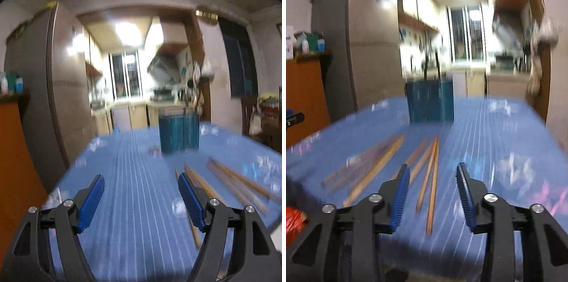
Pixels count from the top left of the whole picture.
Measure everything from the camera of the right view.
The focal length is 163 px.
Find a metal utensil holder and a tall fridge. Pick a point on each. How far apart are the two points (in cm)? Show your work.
Metal utensil holder: pixel (430, 101), depth ~ 47.3 cm
Tall fridge: pixel (364, 45), depth ~ 93.5 cm
Offset across the image ~ 64.6 cm
Depth offset = 93.5 - 47.3 = 46.2 cm
Distance = sqrt(offset across the image**2 + depth offset**2) = sqrt(64.6**2 + 46.2**2) = 79.4 cm
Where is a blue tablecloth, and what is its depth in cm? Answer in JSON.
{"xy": [498, 135], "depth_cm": 38.0}
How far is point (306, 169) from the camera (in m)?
0.28
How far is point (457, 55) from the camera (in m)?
3.38
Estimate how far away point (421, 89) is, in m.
0.47
